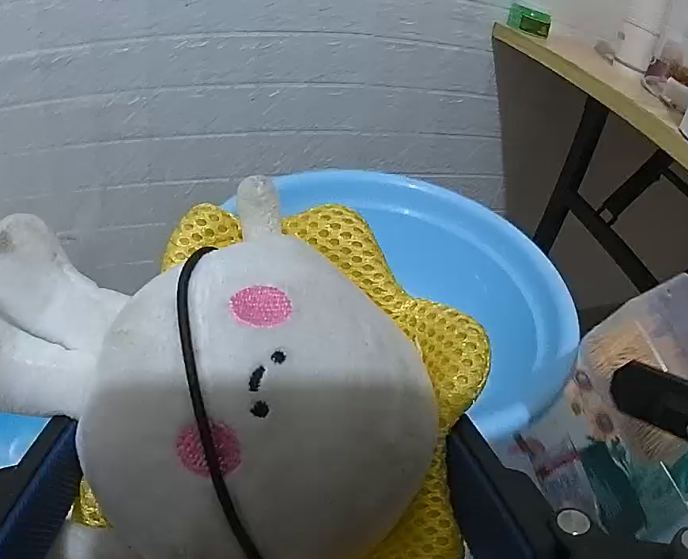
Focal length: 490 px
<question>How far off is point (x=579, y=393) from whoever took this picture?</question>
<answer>The depth of point (x=579, y=393) is 0.375 m.</answer>
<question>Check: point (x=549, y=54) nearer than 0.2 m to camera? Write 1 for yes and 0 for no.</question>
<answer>0</answer>
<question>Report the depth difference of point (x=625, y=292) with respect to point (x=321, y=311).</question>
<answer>The front-to-back separation from point (x=321, y=311) back to point (x=625, y=292) is 1.181 m.</answer>
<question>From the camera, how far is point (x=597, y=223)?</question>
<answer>In this image, the depth of point (x=597, y=223) is roughly 0.704 m.</answer>
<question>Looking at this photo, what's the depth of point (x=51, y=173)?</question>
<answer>Point (x=51, y=173) is at a depth of 0.613 m.</answer>
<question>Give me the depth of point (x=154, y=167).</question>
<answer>In this image, the depth of point (x=154, y=167) is roughly 0.665 m.</answer>
